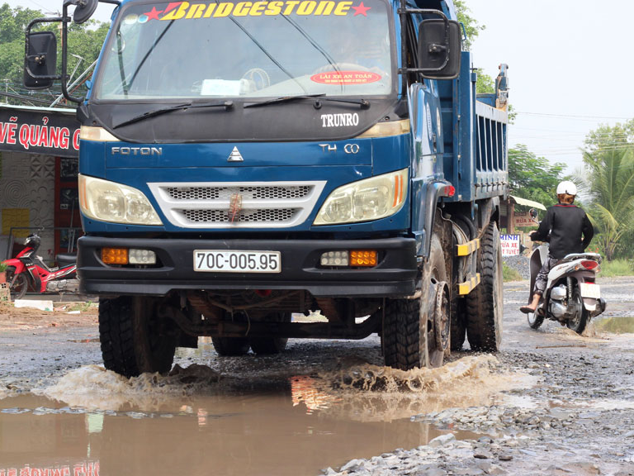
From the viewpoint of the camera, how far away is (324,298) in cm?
618

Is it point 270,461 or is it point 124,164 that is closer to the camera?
point 270,461

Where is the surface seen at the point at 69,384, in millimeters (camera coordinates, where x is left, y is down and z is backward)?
(1712, 1015, -6689)

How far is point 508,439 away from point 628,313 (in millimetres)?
10015

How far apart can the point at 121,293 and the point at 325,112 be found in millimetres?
1701

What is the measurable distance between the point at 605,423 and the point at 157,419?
2536 millimetres

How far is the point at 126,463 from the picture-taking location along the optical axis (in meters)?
4.56

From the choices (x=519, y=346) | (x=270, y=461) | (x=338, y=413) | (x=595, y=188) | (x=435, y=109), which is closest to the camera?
(x=270, y=461)

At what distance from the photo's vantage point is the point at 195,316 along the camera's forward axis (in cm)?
682

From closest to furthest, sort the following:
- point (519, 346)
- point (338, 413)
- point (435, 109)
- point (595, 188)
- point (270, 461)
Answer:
point (270, 461), point (338, 413), point (435, 109), point (519, 346), point (595, 188)

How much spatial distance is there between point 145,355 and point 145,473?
245cm

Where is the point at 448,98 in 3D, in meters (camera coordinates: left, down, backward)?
(-1.15, -1.21, -8.41)

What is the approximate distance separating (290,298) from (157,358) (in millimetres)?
1273

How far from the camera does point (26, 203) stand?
20689mm

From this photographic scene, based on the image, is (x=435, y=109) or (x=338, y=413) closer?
(x=338, y=413)

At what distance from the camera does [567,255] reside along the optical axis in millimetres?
10931

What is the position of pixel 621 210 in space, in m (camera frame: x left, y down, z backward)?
(-10.97, -1.00, -34.67)

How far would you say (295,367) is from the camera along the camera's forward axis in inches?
318

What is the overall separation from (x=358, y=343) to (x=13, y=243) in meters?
12.5

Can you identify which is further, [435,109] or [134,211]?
[435,109]

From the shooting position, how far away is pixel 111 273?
19.8 ft

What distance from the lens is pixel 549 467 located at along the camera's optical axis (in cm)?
424

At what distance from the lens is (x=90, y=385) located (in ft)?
21.7
